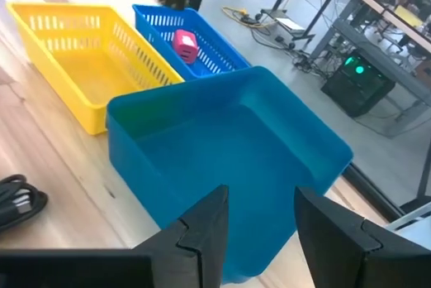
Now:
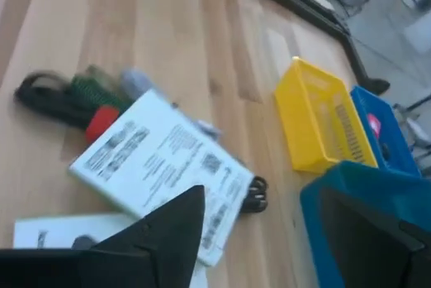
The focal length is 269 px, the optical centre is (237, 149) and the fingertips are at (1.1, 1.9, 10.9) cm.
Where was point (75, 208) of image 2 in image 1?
out of view
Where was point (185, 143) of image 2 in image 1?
out of view
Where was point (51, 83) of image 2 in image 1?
out of view
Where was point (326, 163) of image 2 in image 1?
[101, 111]
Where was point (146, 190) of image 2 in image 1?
out of view
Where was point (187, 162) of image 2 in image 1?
out of view
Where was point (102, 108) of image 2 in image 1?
out of view
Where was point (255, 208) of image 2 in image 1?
[21, 216]
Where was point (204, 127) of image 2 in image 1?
out of view
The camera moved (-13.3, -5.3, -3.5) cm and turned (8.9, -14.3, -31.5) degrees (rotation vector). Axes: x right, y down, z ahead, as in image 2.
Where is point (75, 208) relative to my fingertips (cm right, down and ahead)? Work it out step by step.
In image 1: out of view, so can't triangulate
Depth by eye: about 18.5 cm
Right of the camera = (x - centre x) * depth / focal length = (75 - 237) * 18.5 / 269 = -11.1 cm
Down from the camera = (y - centre y) * depth / focal length = (208 - 149) * 18.5 / 269 = 4.1 cm
Offset = (right, down, depth) - fingertips = (-11.1, 4.1, 18.5) - (1.1, 1.9, 10.9) = (-12.2, 2.2, 7.6) cm
Between the fingers? no
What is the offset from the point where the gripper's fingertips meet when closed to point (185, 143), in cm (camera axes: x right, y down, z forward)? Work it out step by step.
In image 1: out of view, so can't triangulate
Depth by eye: about 20.9 cm
Right of the camera = (x - centre x) * depth / focal length = (185 - 237) * 20.9 / 269 = -4.0 cm
Down from the camera = (y - centre y) * depth / focal length = (143 - 149) * 20.9 / 269 = -0.5 cm
Offset = (right, down, depth) - fingertips = (-4.0, -0.5, 20.9) - (1.1, 1.9, 10.9) = (-5.1, -2.4, 10.0) cm
Between the fingers? no
